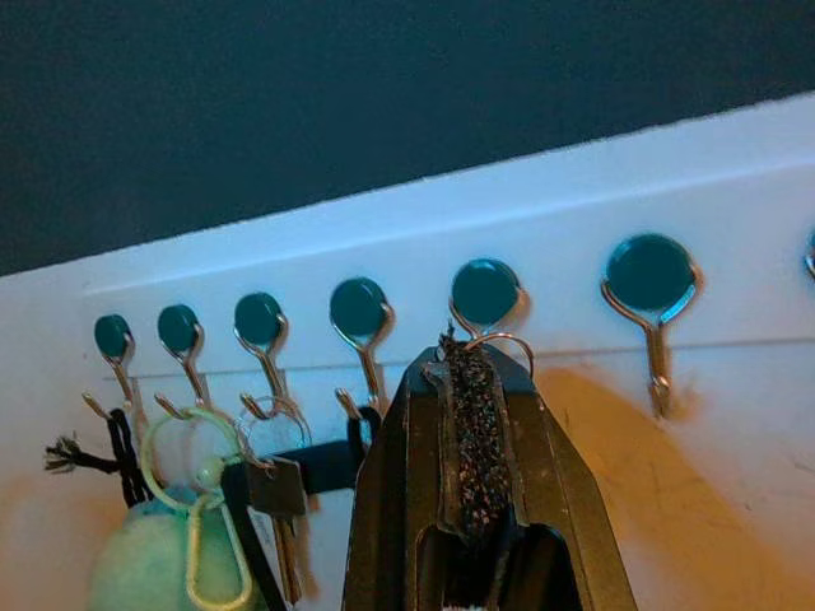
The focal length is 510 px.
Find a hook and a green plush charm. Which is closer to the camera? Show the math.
Hook: pixel (483, 307), depth: about 14.1 cm
Green plush charm: pixel (159, 561), depth: about 18.2 cm
Depths: 14.1 < 18.2
Closer to the camera: hook
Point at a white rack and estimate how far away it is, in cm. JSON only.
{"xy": [713, 192], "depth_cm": 11.6}
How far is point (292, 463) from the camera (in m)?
0.172
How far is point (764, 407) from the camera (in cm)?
11.7
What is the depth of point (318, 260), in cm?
16.7
